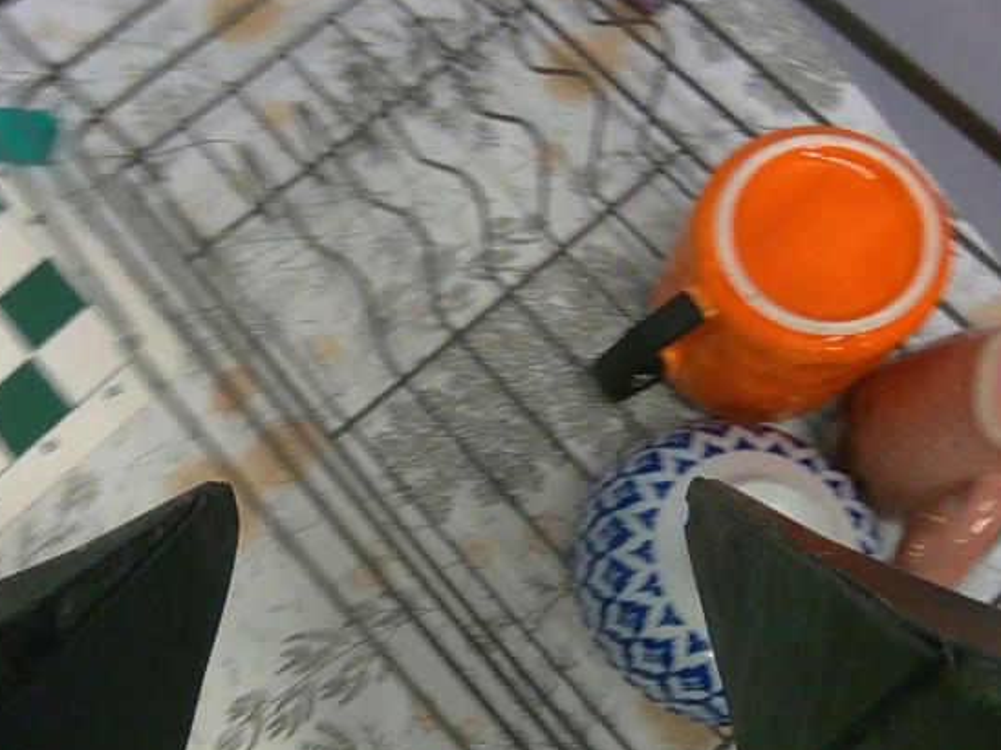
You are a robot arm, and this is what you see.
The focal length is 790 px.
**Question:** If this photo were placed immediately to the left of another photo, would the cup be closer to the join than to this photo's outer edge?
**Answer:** yes

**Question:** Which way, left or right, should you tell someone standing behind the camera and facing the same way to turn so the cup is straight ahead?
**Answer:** right

